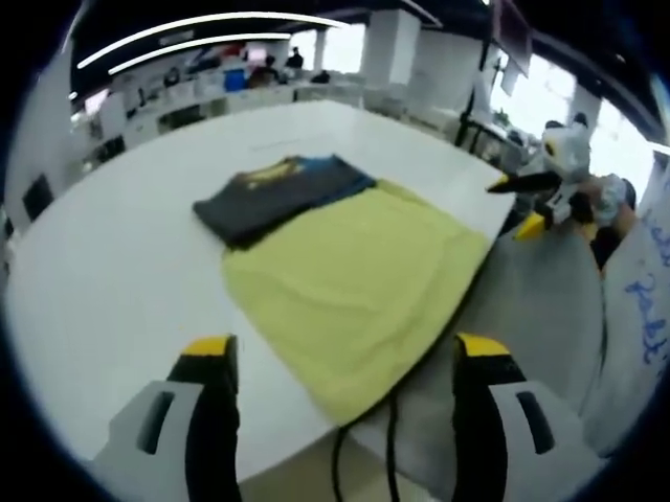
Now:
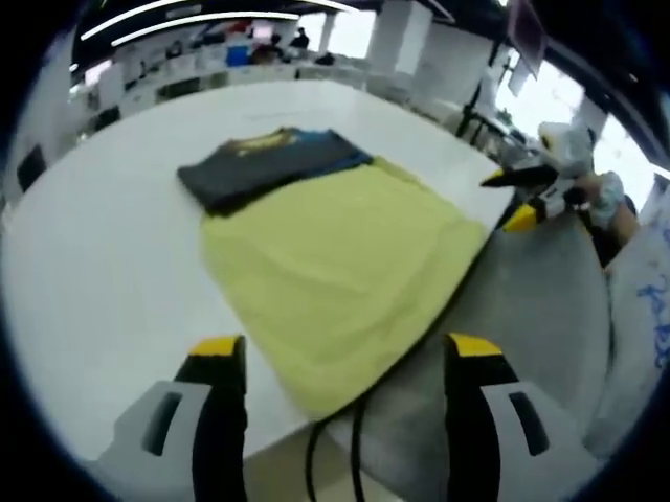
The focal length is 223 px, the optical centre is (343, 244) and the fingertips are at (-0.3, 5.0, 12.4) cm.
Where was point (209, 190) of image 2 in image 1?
[227, 225]
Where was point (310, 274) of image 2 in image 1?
[327, 298]
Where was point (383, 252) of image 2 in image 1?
[392, 272]
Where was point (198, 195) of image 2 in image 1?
[216, 229]
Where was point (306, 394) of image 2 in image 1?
[331, 403]
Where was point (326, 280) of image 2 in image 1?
[341, 302]
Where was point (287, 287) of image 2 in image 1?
[307, 310]
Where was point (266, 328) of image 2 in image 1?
[290, 348]
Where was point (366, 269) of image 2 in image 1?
[378, 289]
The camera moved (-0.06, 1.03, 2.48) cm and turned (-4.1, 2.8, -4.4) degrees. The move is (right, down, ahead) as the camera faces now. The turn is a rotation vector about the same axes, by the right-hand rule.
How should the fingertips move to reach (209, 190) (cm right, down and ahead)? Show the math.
Same point in image 1: (227, 225)
Lens distortion: too large to triangulate
Depth by eye ≈ 24.2 cm
Right of the camera ≈ -17.1 cm
Down from the camera ≈ -6.9 cm
Offset = (right, down, depth) − fingertips = (-17.1, -6.9, 24.2) − (-0.3, 5.0, 12.4) = (-16.8, -11.9, 11.8) cm
Would closing now pinch that exact spot? no
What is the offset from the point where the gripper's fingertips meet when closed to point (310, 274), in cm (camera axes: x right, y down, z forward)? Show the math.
Same point in image 1: (327, 298)
Lens distortion: small
Without the rotation = (327, 298) rotated by (4.1, -2.8, 4.4) degrees = (313, 280)
Shift in y = 280 − 274 = 6 px, too small to triangulate
Depth by eye ≈ 21.6 cm
Right of the camera = (x − centre x) × depth / focal length = (310 − 343) × 21.6 / 223 = -3.2 cm
Down from the camera = (y − centre y) × depth / focal length = (274 − 244) × 21.6 / 223 = 2.9 cm
Offset = (right, down, depth) − fingertips = (-3.2, 2.9, 21.6) − (-0.3, 5.0, 12.4) = (-2.9, -2.1, 9.2) cm
Would closing now pinch that exact spot? no
